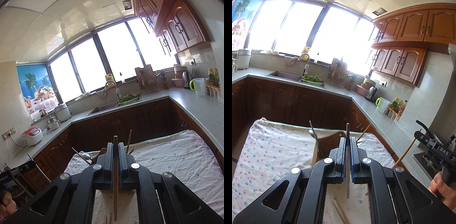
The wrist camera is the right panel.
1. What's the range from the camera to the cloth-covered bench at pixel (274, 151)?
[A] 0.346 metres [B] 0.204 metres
A
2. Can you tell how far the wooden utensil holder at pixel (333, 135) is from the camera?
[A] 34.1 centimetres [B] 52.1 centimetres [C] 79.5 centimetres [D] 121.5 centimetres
A
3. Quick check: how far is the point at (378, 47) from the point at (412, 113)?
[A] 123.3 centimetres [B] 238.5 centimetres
A
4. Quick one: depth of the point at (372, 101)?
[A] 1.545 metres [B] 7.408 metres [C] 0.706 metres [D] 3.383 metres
A
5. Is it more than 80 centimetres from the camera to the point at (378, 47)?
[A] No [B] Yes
B
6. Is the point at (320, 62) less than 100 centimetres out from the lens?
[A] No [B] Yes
A
